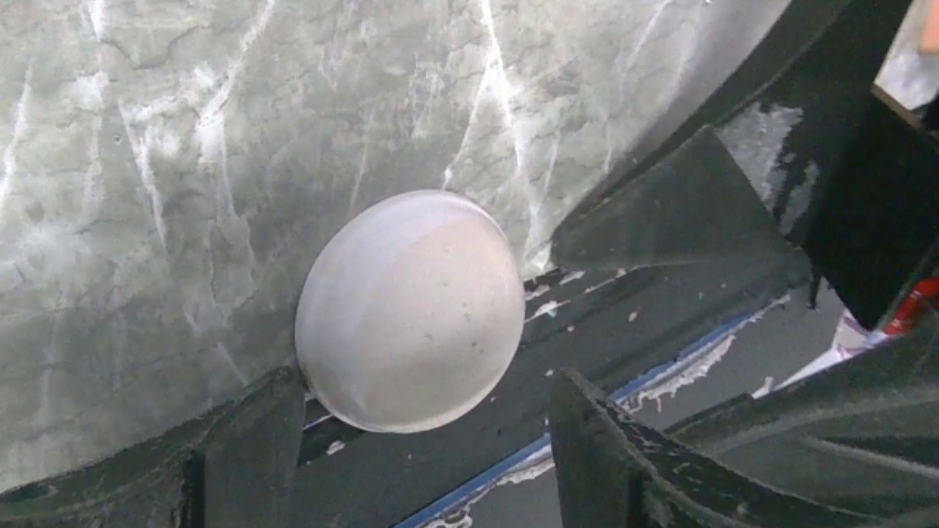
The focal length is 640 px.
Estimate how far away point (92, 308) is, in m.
0.119
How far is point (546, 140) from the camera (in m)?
0.172
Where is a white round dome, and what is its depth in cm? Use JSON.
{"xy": [410, 313], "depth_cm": 14.1}
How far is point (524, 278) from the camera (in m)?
0.187
